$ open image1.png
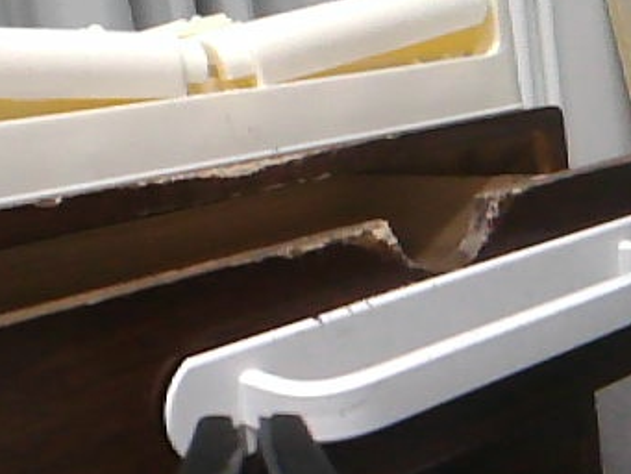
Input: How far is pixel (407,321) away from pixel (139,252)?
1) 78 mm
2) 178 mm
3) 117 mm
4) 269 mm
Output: 3
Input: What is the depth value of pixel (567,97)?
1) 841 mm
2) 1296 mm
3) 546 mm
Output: 2
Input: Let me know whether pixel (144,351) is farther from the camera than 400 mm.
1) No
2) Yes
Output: 1
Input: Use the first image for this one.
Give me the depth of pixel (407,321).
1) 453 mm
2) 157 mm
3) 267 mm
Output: 3
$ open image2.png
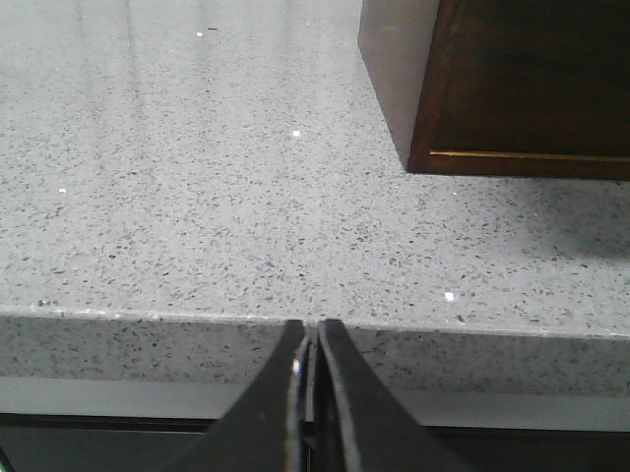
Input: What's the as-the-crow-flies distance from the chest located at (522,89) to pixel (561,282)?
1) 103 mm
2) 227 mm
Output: 1
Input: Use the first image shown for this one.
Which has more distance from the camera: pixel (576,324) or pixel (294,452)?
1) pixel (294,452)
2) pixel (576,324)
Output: 2
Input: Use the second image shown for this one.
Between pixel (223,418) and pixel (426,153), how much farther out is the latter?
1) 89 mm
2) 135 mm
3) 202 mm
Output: 3
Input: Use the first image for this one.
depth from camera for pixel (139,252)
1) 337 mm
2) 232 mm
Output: 1
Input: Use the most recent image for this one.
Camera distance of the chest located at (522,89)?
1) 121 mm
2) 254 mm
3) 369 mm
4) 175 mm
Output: 2
